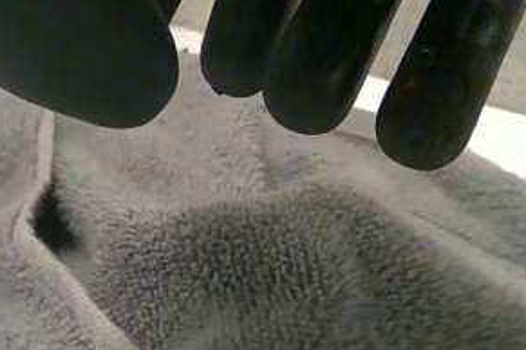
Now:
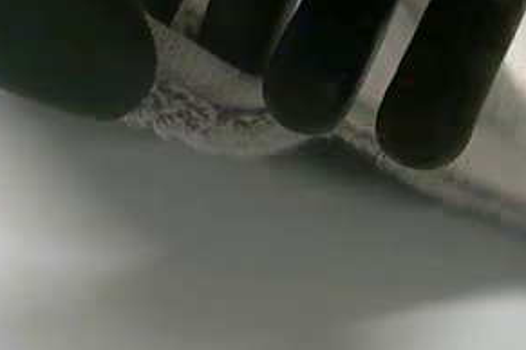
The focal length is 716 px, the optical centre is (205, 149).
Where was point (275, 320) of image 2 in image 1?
out of view
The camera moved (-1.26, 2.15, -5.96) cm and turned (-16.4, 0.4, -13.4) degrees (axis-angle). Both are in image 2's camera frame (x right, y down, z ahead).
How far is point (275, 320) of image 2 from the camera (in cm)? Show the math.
Match in image 1: out of view, so can't triangulate
Estimated depth ≈ 23.2 cm
